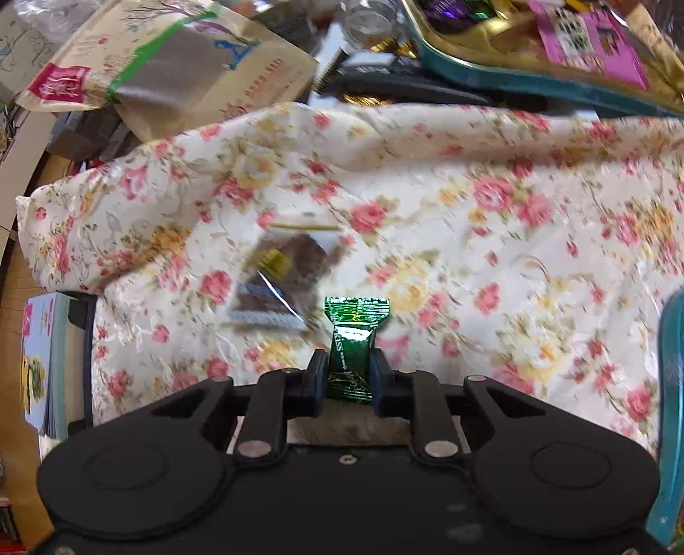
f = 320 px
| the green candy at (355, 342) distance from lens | 140 millimeters. |
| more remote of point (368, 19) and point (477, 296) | Point (368, 19). |
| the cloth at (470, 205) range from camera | 185 millimeters. |
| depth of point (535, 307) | 158 millimeters. |
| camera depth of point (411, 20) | 168 millimeters. |
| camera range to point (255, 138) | 177 millimeters. |
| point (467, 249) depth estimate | 177 millimeters. |
